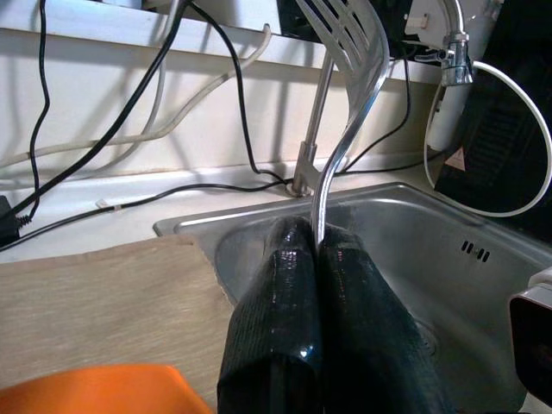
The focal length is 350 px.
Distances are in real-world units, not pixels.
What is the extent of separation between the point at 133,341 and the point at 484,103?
66.7 centimetres

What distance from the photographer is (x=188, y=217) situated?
18.55 inches

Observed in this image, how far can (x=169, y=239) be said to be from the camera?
403mm

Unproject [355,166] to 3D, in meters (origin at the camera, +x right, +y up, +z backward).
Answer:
(0.164, 0.088, -0.748)

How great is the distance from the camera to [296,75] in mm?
565

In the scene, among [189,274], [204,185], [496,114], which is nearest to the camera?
[189,274]

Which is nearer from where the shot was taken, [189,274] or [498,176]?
[189,274]

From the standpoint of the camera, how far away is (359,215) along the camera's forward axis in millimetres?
652

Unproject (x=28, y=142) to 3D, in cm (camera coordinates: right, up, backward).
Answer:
(-27.6, 7.1, -38.0)

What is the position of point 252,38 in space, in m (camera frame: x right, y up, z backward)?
(-0.035, 0.218, -0.448)

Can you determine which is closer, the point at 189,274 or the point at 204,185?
the point at 189,274

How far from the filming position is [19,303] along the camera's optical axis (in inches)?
11.61

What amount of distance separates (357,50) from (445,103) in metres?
0.687

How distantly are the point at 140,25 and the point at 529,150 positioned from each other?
1.988 feet

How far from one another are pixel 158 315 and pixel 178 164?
266 millimetres

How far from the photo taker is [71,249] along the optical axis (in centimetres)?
37.7

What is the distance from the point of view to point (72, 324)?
28.5cm

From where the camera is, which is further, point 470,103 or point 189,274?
point 470,103

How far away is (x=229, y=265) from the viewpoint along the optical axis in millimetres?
479

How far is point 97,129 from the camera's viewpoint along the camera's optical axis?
1.372 ft

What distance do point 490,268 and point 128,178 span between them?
595 mm

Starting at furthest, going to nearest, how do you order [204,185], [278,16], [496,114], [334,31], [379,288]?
1. [496,114]
2. [204,185]
3. [278,16]
4. [334,31]
5. [379,288]

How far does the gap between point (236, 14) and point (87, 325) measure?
37.4cm
